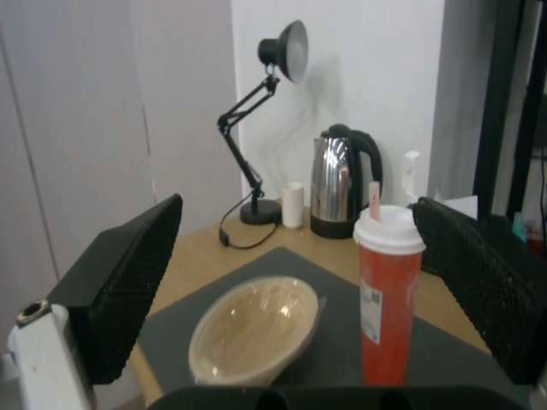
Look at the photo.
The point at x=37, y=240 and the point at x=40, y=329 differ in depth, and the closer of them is the point at x=40, y=329.
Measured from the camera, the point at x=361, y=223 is 13.8 inches away.
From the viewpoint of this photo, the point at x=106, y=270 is 3.0 inches away.
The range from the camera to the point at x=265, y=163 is 47.0 inches.
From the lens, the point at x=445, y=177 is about 29.5 inches away.
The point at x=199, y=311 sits 21.5 inches from the camera.
